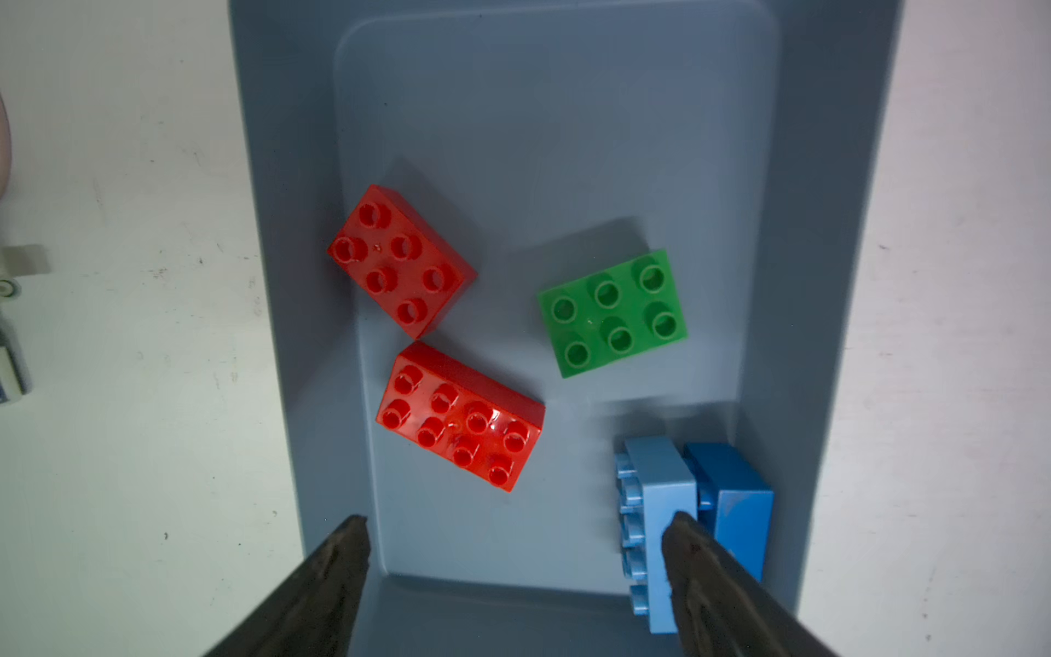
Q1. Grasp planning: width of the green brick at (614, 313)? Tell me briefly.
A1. The physical width of the green brick at (614, 313) comes out to 0.030 m.

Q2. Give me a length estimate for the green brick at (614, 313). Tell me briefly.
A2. The object referred to as the green brick at (614, 313) is roughly 0.047 m long.

